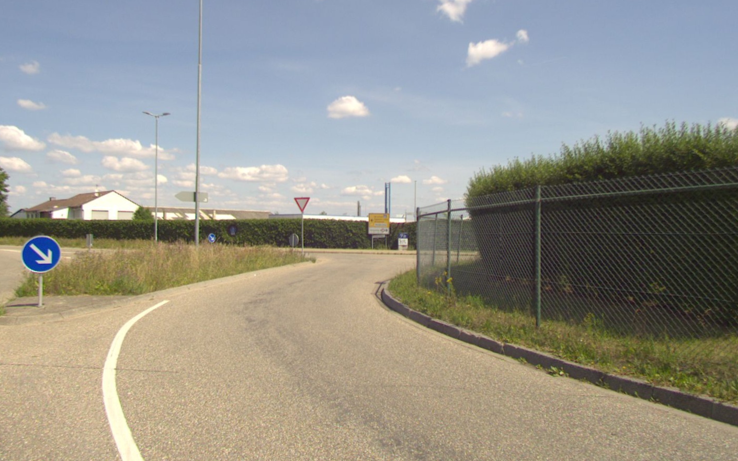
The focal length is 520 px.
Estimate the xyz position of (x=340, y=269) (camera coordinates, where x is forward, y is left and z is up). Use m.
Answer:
(21.09, 1.17, -1.53)

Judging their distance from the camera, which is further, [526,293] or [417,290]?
[417,290]

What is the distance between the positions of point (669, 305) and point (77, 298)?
33.3 feet

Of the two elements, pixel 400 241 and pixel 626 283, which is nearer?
pixel 626 283

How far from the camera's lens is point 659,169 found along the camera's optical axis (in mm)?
7719

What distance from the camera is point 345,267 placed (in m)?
22.9

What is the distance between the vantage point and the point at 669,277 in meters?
8.12

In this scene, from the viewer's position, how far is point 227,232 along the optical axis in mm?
46540

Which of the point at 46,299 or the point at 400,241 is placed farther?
the point at 400,241

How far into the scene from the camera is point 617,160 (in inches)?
327

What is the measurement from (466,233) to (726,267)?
36.3 metres

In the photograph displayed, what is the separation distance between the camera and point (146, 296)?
418 inches

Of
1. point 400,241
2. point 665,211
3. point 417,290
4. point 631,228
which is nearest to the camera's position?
point 665,211

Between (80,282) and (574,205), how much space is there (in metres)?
9.73

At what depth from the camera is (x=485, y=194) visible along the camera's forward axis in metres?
12.5

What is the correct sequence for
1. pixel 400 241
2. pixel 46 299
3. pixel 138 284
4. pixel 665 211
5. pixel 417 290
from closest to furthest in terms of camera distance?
1. pixel 665 211
2. pixel 46 299
3. pixel 138 284
4. pixel 417 290
5. pixel 400 241

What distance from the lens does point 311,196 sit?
83.8 feet

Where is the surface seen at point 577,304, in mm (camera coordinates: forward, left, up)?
(8933, -3360, -1160)

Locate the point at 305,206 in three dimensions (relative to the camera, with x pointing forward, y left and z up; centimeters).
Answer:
(2547, 318, 117)

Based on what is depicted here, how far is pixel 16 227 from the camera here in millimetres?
56059

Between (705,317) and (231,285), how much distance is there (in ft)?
34.2

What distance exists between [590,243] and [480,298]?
7.36ft

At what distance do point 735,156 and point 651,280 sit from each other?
2.23 metres
